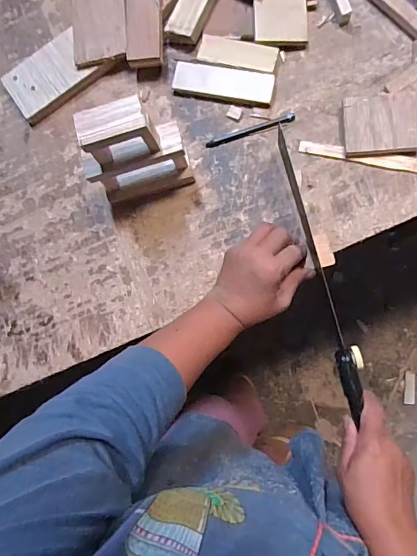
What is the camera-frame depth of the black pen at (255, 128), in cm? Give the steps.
Edges: (204, 146), (295, 116)
Physical size parallel to the image plane ~ 12.0 cm
Apparent size = sqrt((295 - 204)**2 + (146 - 116)**2) = 96 px
Focal length ~ 420 px
Distance from the camera = focal length * physical size / apparent size = 420 * 12.0 / 96 = 52.5 cm
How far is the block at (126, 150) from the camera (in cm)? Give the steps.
Edges: (83, 165), (181, 135)
Physical size parallel to the image plane ~ 11.4 cm
Apparent size = sqrt((181 - 83)**2 + (165 - 135)**2) = 102 px
Distance from the camera = focal length * physical size / apparent size = 420 * 11.4 / 102 = 46.9 cm
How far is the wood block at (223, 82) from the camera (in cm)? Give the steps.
Edges: (173, 76), (274, 93)
Physical size parallel to the image plane ~ 13.1 cm
Apparent size = sqrt((274 - 173)**2 + (93 - 76)**2) = 102 px
Distance from the camera = focal length * physical size / apparent size = 420 * 13.1 / 102 = 53.9 cm
